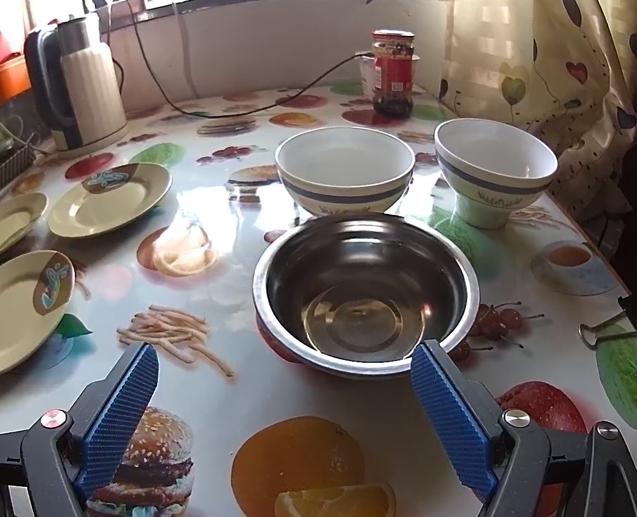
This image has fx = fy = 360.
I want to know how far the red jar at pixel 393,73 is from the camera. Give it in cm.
About 47.8 centimeters.
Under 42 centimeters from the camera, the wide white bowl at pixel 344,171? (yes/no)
Yes.
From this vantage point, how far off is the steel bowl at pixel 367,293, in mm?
About 238 millimeters.
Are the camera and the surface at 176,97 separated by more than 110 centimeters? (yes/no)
No.
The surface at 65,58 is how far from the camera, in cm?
About 38.9 centimeters.
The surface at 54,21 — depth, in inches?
About 20.8 inches.
